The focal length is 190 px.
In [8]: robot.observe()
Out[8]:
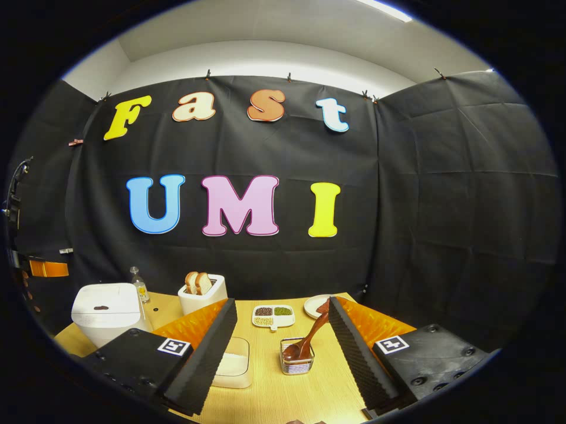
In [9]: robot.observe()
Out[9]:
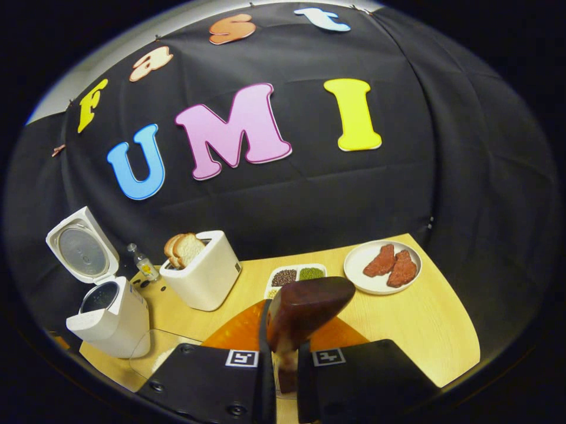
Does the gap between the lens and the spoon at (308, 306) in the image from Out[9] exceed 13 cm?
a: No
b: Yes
a: No
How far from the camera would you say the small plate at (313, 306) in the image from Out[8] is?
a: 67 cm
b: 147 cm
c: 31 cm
a: 67 cm
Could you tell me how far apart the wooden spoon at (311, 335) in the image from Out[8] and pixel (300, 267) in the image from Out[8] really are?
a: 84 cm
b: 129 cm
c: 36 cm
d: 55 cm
d: 55 cm
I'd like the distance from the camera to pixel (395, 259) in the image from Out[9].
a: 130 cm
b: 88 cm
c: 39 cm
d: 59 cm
c: 39 cm
